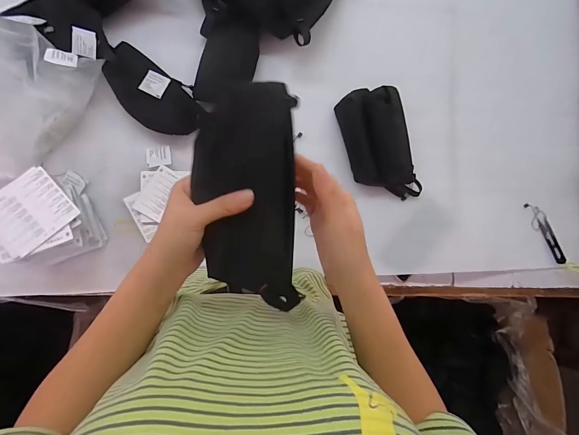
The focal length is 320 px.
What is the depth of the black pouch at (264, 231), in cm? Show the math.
Opposite edges: (265, 81), (270, 306)
True span ≈ 20.9 cm
Apparent span = √((270 − 265)² + (306 − 81)²) = 225 px
Depth = focal length × true span ÷ apparent span = 320 × 20.9 ÷ 225 = 29.7 cm
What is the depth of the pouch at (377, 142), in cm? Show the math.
Opposite edges: (374, 88), (403, 200)
True span ≈ 22.4 cm
Apparent span = √((403 − 374)² + (200 − 88)²) = 116 px
Depth = focal length × true span ÷ apparent span = 320 × 22.4 ÷ 116 = 61.8 cm
